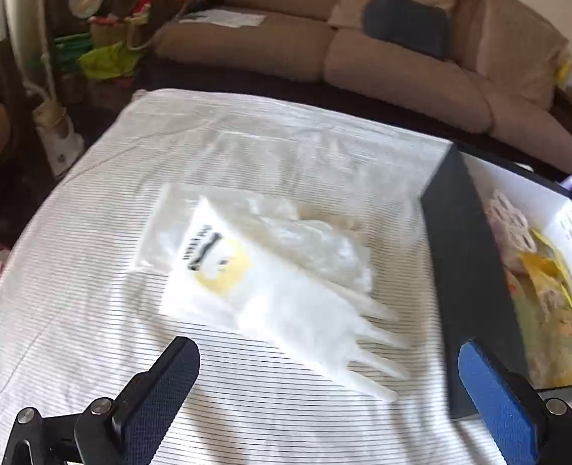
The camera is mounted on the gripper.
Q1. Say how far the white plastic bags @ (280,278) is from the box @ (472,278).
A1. ~19.1 cm.

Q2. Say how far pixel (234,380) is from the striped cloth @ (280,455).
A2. ~7.9 cm.

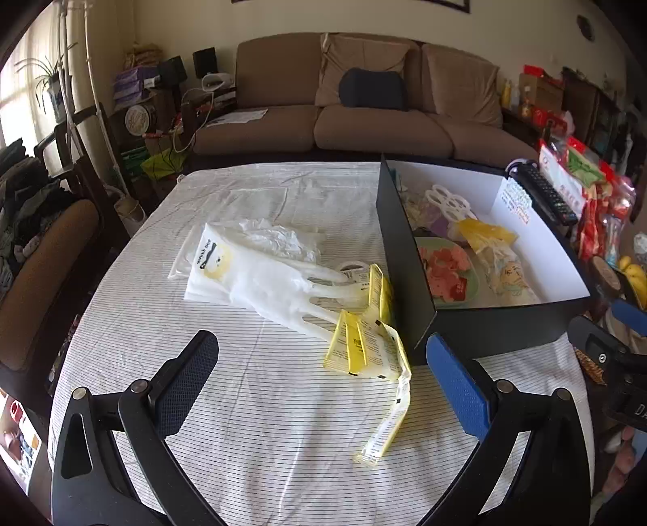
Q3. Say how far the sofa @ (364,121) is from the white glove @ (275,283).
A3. ~97.6 cm.

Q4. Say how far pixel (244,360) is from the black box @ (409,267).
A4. ~21.9 cm.

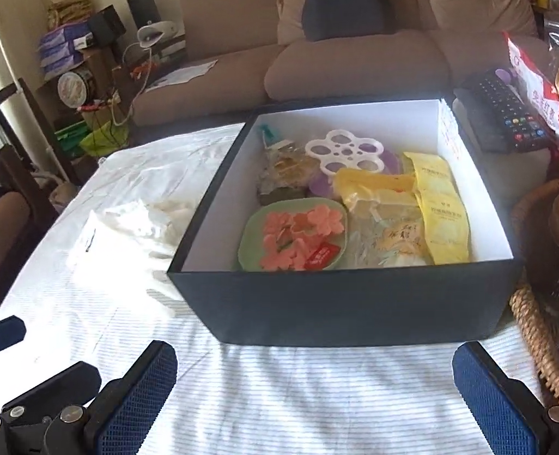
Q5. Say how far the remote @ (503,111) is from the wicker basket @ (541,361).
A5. ~30.3 cm.

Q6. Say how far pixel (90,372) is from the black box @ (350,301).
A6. ~18.8 cm.

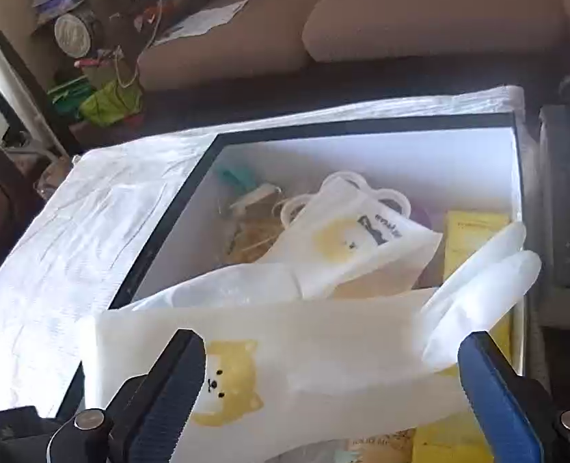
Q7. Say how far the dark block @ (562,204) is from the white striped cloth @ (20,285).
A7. ~73.1 cm.

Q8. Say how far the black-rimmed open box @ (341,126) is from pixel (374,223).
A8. ~9.8 cm.

